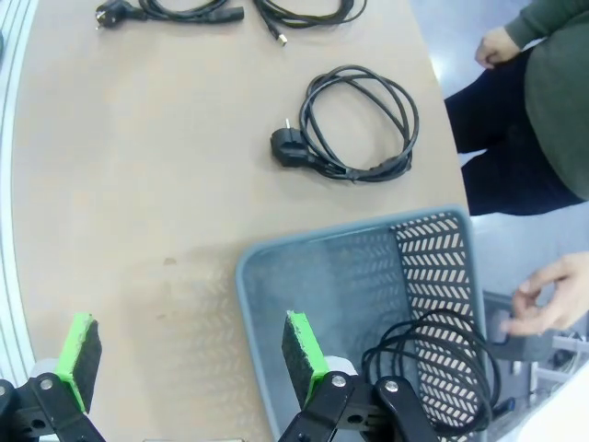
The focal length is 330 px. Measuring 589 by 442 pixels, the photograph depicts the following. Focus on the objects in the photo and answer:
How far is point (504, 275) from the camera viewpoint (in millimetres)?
1367

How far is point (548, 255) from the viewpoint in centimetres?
144.4

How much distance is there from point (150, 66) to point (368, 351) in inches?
17.00

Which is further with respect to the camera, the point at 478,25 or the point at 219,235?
the point at 478,25

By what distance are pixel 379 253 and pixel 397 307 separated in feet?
0.232

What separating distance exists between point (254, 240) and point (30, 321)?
29.3 centimetres

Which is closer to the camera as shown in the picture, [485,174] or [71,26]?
[71,26]

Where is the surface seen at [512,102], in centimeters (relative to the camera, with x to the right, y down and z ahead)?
(45.2, -25.9, 55.5)

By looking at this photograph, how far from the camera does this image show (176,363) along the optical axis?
12.82 inches

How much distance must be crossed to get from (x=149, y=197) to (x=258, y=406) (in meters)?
0.261

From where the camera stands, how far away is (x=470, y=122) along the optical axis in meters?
0.691

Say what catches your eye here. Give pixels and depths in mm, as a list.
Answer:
- grey basket (433,267): 348 mm

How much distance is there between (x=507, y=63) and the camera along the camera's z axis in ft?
1.825

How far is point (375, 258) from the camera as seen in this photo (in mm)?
385

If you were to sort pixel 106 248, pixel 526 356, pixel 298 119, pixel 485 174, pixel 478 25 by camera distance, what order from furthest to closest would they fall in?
pixel 478 25, pixel 526 356, pixel 485 174, pixel 298 119, pixel 106 248

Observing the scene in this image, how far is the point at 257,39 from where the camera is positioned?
0.373 meters

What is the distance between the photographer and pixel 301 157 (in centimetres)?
35.3

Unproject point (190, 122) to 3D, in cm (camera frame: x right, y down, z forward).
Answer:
(-11.6, -11.7, 35.0)
